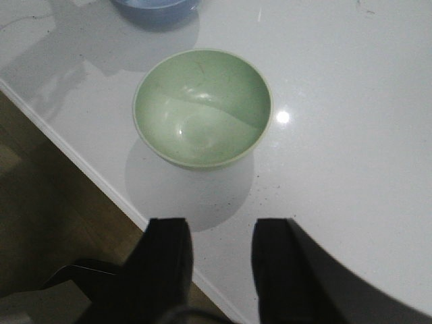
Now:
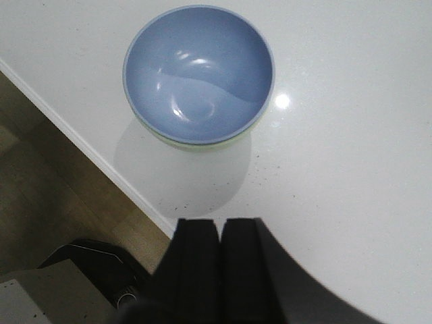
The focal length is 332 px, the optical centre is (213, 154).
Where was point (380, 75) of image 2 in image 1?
[377, 96]
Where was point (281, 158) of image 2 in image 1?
[282, 179]
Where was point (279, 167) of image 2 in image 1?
[280, 187]
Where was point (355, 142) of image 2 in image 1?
[355, 162]
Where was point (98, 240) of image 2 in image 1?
[100, 260]
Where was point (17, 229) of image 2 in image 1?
[19, 250]
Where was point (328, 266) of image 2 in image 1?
hidden
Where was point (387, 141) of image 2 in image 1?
[386, 160]
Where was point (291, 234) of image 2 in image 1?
hidden
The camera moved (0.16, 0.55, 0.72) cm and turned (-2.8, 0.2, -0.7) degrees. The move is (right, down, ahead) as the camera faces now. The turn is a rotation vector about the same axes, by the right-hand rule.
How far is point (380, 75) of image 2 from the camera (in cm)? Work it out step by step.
Match in image 1: (377, 96)
Lens distortion: small
Corrected for the turn = (377, 96) rotated by (2.8, -0.2, 0.7) degrees = (378, 81)
Disparity in y = 81 - 75 = 6 px, too small to triangulate
Depth ≈ 38.3 cm
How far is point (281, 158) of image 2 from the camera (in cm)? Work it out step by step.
Match in image 1: (282, 179)
Lens distortion: small
Corrected for the turn = (282, 179) rotated by (2.8, -0.2, 0.7) degrees = (280, 164)
Disparity in y = 164 - 158 = 6 px, too small to triangulate
Depth ≈ 34.2 cm
